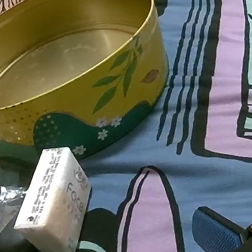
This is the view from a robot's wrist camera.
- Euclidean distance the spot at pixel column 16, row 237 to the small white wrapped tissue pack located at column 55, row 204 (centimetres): 5.6
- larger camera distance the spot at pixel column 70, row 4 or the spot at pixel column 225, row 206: spot at pixel column 70, row 4
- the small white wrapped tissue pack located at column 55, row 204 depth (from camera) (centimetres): 19.9
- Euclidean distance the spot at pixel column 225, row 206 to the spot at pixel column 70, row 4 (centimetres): 35.2
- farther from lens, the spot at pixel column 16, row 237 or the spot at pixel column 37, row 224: spot at pixel column 16, row 237
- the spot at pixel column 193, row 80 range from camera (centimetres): 32.1
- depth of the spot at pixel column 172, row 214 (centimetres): 22.6
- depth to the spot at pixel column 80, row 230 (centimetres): 23.4
